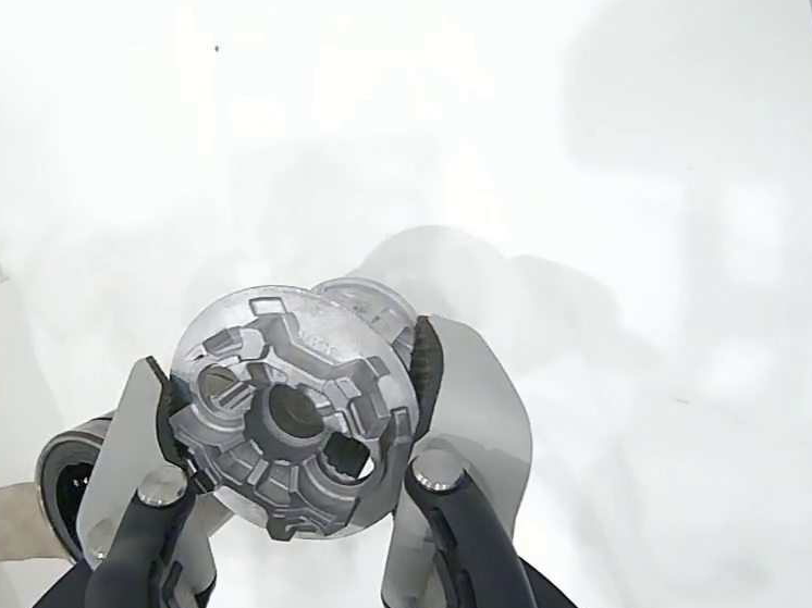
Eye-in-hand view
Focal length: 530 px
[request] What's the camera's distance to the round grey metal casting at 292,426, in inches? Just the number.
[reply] 4.3
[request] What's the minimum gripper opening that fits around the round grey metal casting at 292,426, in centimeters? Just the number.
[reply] 5.0
